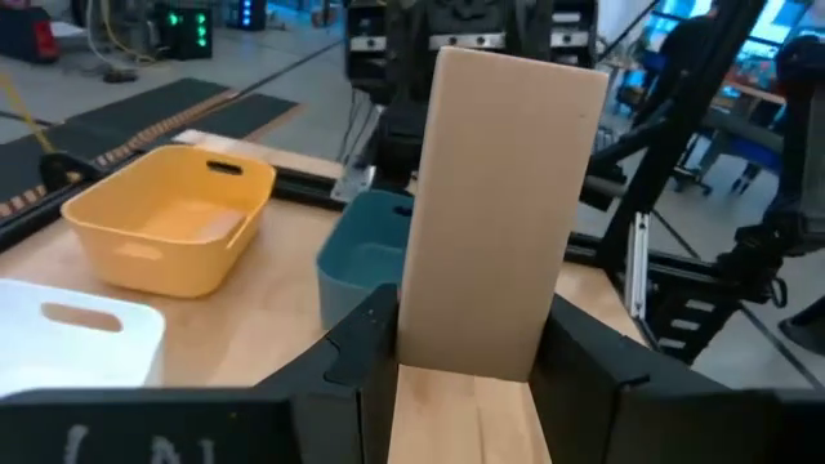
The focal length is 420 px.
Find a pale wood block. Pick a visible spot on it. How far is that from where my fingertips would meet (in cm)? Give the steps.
Where the fingertips would meet: pixel (454, 309), depth ≈ 11.0 cm
Pale wood block: pixel (513, 105), depth ≈ 7.4 cm
Ahead = object depth - fingertip depth = 7.4 - 11.0 = -3.6 cm
Right of the fingertips ≈ 0.7 cm
Down from the fingertips ≈ -4.2 cm
Total distance = √(ahead² + right² + down²) = √((-3.6)² + 0.7² + (-4.2)²) = 5.6 cm
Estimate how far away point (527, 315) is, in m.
0.086
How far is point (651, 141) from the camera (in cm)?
55.7
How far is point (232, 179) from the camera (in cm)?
53.7
